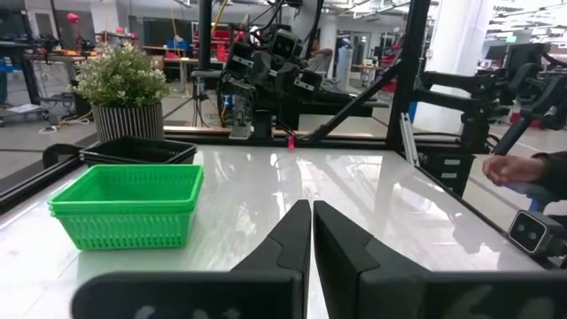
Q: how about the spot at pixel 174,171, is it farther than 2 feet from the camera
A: No.
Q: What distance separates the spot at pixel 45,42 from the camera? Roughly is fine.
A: Maybe 10 feet.
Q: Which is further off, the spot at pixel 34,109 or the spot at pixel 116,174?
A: The spot at pixel 34,109 is further away.
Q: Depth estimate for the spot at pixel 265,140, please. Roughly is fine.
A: Its depth is about 2 feet.
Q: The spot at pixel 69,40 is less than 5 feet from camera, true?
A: No.
